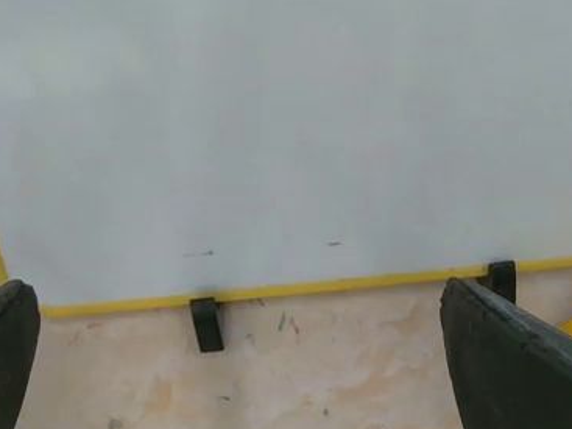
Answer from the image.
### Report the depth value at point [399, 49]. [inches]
The depth is 11.7 in.

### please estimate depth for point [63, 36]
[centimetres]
28.3 cm, roughly.

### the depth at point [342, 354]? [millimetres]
It's 367 mm away.

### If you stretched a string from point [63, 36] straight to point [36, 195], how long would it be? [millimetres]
They're about 80 mm apart.

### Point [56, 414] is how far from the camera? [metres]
About 0.351 m.

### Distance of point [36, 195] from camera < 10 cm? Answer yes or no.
no

